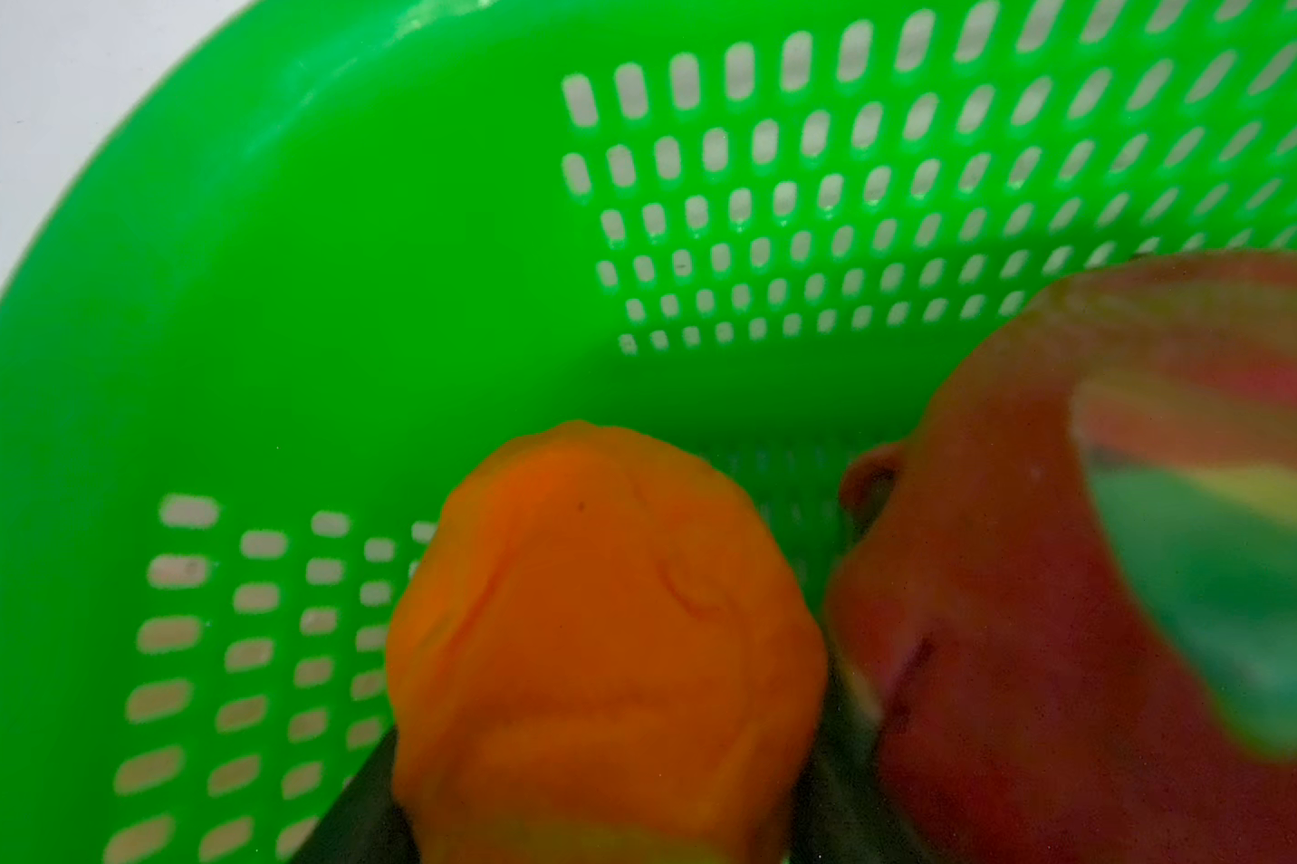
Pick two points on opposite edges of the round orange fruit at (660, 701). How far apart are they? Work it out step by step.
True size ≈ 5.7 cm
Endpoints: (386, 647), (813, 732)
Size in the image = √((813 - 386)² + (732 - 647)²) = 435 px
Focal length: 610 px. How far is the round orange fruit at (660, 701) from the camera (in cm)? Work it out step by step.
Distance = focal length · true size / size in the image = 610 · 5.7 / 435 = 8.0 cm
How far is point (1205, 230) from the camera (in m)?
0.104
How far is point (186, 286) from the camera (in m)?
0.078
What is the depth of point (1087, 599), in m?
0.063
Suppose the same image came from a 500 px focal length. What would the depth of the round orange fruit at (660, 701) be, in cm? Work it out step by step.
Distance = focal length · true size / size in the image = 500 · 5.7 / 435 = 6.6 cm
